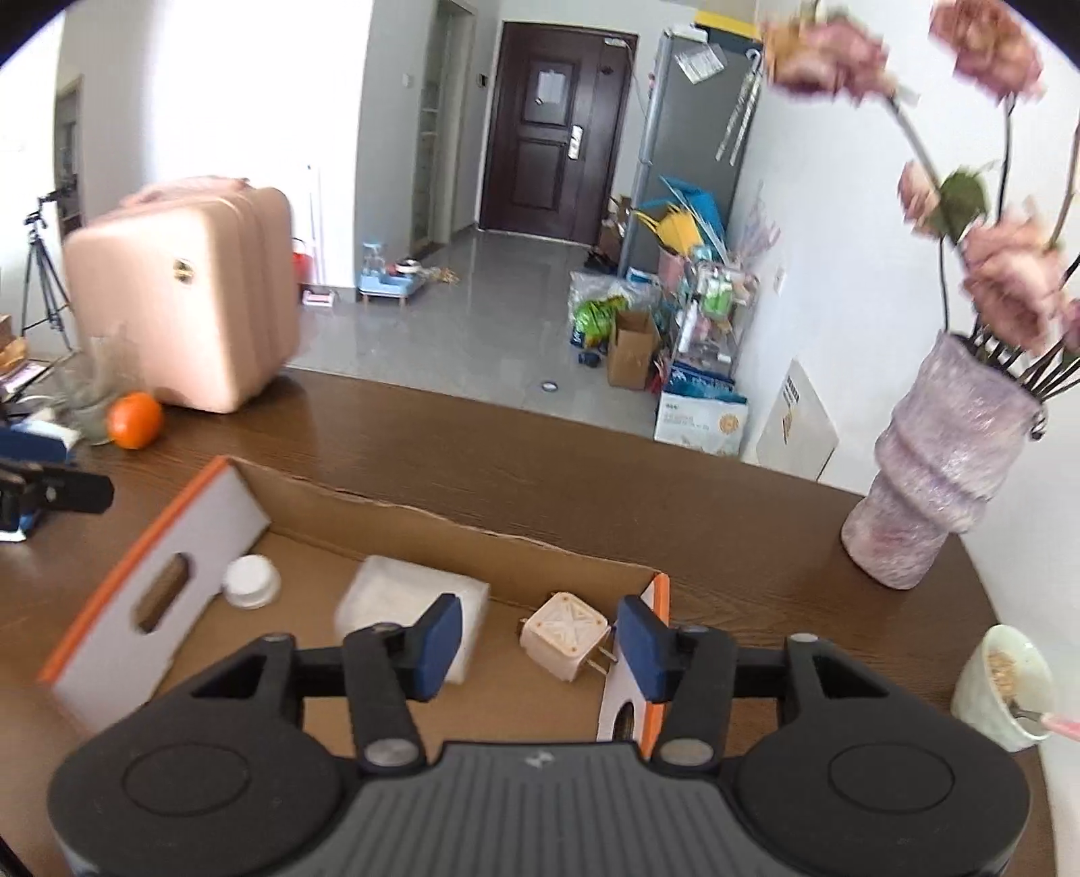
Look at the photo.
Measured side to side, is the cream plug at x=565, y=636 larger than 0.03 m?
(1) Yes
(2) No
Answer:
(1) Yes
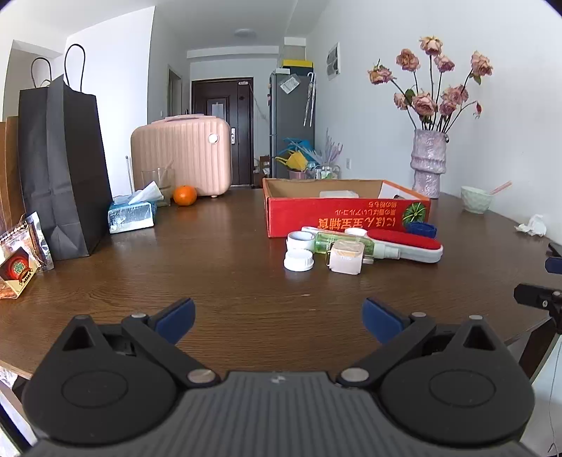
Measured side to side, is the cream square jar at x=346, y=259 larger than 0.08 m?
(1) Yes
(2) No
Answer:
(2) No
